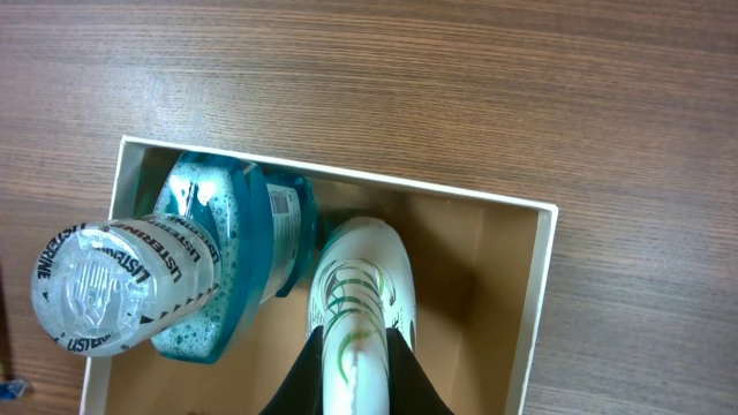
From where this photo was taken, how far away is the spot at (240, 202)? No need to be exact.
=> about 13 centimetres
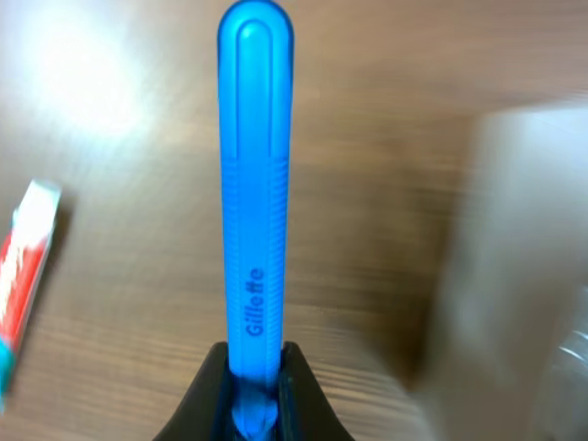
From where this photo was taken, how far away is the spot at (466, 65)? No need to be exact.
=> about 22 centimetres
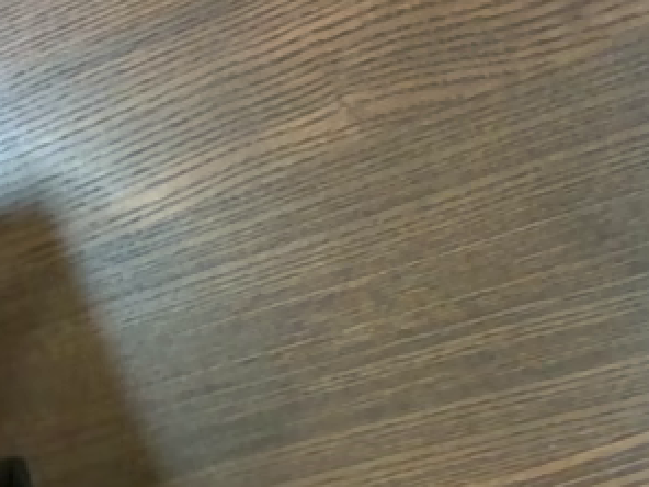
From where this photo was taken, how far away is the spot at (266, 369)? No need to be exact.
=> about 24 centimetres
